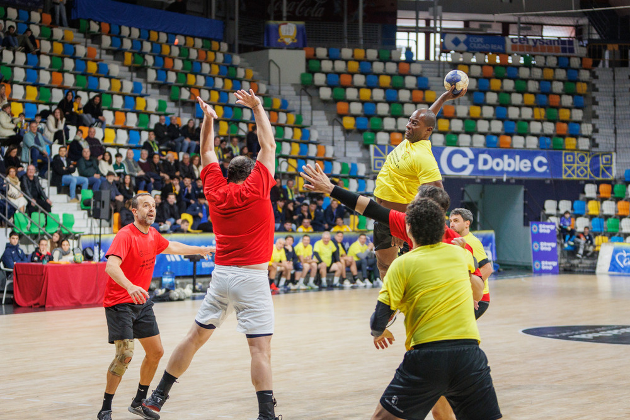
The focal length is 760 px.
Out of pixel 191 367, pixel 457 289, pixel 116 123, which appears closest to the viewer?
pixel 457 289

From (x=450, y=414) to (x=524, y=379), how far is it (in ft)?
9.19

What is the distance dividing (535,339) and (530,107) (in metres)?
19.0

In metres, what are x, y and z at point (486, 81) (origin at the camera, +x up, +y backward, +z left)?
(4.66, -27.58, -6.20)

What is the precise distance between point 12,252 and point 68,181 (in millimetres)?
3539

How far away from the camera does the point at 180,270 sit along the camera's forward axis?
16297 mm

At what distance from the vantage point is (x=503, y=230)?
85.2 ft

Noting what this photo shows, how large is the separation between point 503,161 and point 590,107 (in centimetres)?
581

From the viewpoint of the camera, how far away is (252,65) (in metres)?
26.9

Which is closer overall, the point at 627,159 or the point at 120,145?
the point at 120,145

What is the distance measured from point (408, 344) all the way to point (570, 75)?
26.6m

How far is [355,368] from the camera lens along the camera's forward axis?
789 centimetres

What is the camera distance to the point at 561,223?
78.5ft

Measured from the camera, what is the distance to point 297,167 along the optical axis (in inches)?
899

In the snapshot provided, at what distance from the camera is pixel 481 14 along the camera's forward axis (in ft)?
107

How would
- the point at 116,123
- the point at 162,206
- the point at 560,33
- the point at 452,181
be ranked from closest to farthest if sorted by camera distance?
the point at 162,206, the point at 116,123, the point at 452,181, the point at 560,33

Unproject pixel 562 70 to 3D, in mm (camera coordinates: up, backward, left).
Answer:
(5185, -28203, -9167)

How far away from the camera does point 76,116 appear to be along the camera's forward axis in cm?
1856

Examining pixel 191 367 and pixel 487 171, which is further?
pixel 487 171

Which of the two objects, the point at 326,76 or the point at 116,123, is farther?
the point at 326,76

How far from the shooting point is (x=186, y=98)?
76.4 feet

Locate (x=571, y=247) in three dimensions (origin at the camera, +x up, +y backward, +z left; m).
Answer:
(-1.16, -23.75, -8.00)

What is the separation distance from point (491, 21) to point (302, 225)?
63.5 feet
